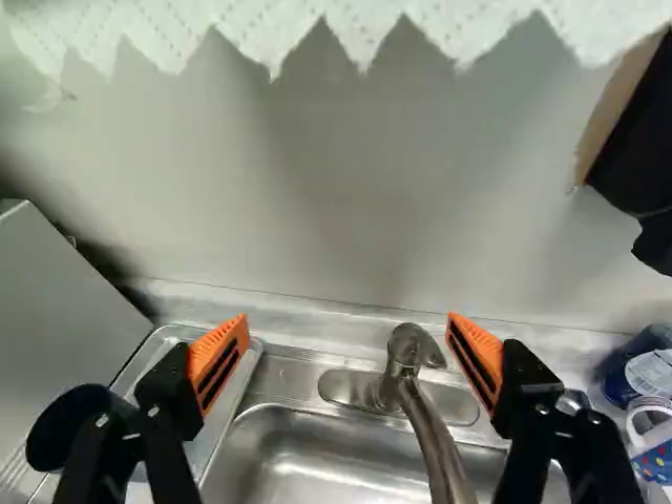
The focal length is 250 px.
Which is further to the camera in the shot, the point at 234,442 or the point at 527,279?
the point at 234,442

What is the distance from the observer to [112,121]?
28.1 cm

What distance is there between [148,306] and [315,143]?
50.9cm

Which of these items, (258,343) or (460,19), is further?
(258,343)

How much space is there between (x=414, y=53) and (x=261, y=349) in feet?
1.556

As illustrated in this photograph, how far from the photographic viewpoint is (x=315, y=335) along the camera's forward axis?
0.487 m

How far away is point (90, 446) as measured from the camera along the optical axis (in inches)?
3.52

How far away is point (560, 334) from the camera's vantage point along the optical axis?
1.280 feet

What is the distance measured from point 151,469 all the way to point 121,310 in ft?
1.552

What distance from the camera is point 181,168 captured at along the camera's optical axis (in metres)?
0.312

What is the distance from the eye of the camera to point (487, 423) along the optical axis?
1.271 ft

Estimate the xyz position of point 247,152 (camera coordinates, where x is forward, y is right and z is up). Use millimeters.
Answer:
(282, -111, 124)

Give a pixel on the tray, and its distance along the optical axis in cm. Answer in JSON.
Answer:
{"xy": [218, 418], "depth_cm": 40.6}

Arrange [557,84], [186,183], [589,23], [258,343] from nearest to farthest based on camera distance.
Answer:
1. [589,23]
2. [557,84]
3. [186,183]
4. [258,343]

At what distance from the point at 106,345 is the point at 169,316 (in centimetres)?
12.7

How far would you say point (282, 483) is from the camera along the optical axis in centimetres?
49.1

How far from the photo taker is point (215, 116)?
25.9cm

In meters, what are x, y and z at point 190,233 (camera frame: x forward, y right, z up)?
(0.395, -0.244, 0.045)
